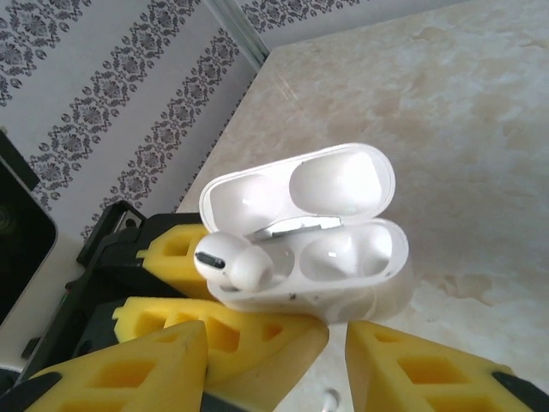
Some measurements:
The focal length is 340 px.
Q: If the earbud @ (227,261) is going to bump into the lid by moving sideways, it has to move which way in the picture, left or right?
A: Right.
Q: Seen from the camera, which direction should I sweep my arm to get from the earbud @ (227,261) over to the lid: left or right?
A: Right.
